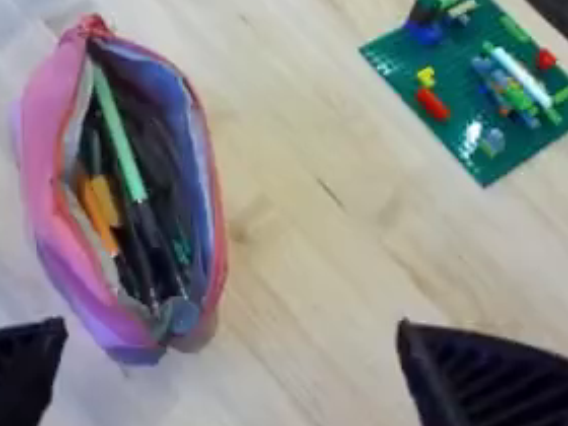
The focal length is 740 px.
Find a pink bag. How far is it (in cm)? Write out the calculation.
Pixel: (130, 329)
Opposite edges: (87, 18), (153, 362)
Size in pixels = sqrt((153 - 87)^2 + (362 - 18)^2) = 350 px
Real size ≈ 22.6 cm
Distance from the camera = focal length * real size / size in pixels = 740 * 22.6 / 350 = 47.8 cm
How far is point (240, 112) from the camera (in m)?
0.584
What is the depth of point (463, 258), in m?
0.566
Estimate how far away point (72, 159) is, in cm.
43.8
